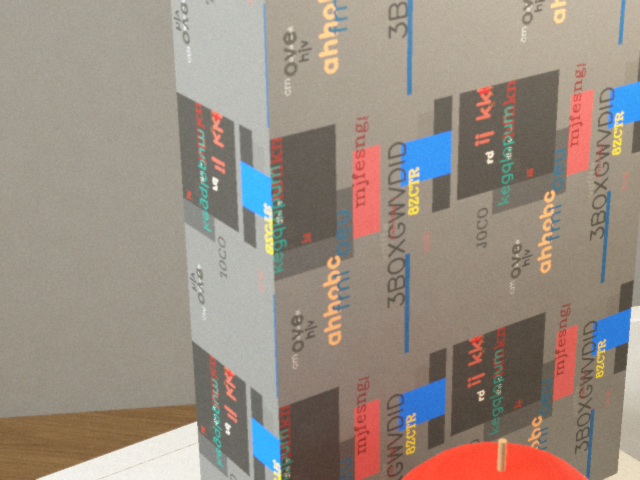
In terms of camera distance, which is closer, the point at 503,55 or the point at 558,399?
the point at 503,55

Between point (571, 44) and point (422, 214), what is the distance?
0.077 meters

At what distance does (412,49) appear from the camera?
1.379 feet

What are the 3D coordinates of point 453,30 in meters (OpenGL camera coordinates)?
(0.041, 0.065, -0.427)

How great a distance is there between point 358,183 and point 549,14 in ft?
0.284

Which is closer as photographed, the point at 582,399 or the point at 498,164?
the point at 498,164

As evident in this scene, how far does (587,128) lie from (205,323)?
5.80 inches

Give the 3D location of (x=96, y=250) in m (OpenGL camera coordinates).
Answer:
(-0.502, -0.024, -3.107)

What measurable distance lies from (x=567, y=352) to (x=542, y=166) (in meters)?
0.080

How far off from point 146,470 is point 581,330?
18.5cm

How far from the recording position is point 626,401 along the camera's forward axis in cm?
69.4

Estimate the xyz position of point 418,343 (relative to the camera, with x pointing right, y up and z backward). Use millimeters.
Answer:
(33, -35, -465)

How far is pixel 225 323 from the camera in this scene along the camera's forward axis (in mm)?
455

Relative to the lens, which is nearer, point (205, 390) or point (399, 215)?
point (399, 215)

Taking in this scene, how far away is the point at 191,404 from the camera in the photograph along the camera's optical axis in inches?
129.73

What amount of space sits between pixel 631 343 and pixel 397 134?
29.6 centimetres

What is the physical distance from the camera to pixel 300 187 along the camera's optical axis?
1.357 ft

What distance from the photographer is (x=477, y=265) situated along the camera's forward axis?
46.8 cm

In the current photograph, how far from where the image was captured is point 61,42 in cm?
290.5

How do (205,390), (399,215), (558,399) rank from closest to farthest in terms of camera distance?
(399,215), (205,390), (558,399)

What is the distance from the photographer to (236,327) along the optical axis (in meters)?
0.449

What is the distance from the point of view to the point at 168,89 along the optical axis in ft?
9.752

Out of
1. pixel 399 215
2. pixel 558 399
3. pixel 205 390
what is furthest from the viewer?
pixel 558 399
